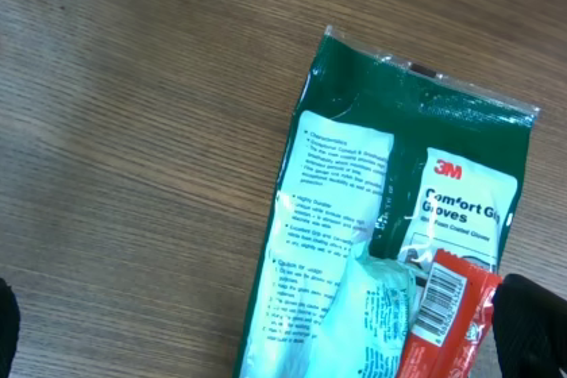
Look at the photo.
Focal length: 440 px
[INFO] sensor-to-red tube-like pack at (451, 327) distance: 18.8 centimetres
[INFO] the green packet at (404, 168) forward offset from the gripper tips along the gripper's pointing direction: 13.2 centimetres
[INFO] shift to point the fingers at the red tube-like pack at (451, 327): 8.1 centimetres right, then 8.0 centimetres down
[INFO] the green packet at (404, 168) left or right of hand: right
